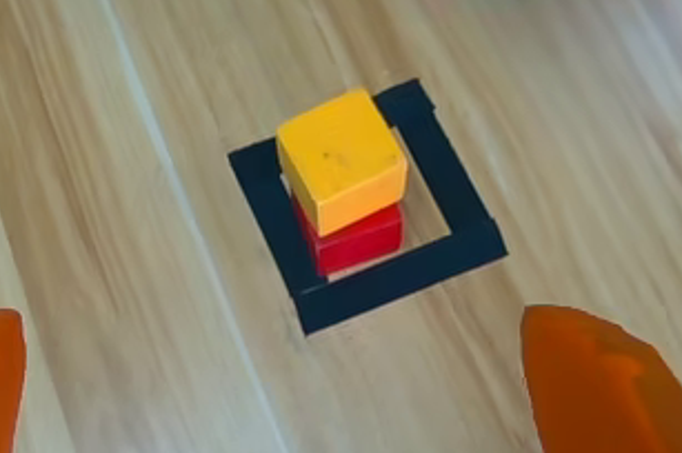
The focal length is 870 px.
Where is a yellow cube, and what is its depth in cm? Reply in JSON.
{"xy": [341, 158], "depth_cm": 34.2}
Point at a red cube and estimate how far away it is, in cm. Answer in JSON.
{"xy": [369, 238], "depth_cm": 38.8}
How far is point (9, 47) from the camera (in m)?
0.474
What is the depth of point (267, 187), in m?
0.431
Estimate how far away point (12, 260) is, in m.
0.437
